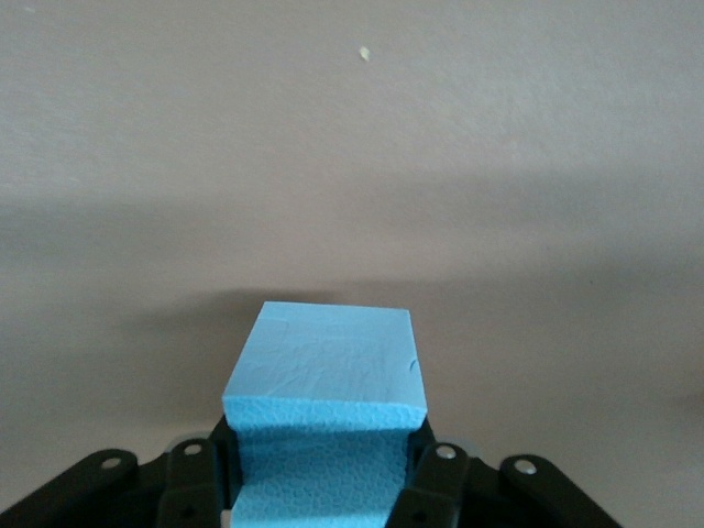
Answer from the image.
- At which pixel can you see a blue block, and how far away, in cm? Write absent for anything that's not in the picture.
= (x=325, y=385), 13.5 centimetres
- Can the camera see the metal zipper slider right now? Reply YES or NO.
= NO
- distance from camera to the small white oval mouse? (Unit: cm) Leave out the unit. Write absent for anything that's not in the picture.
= absent
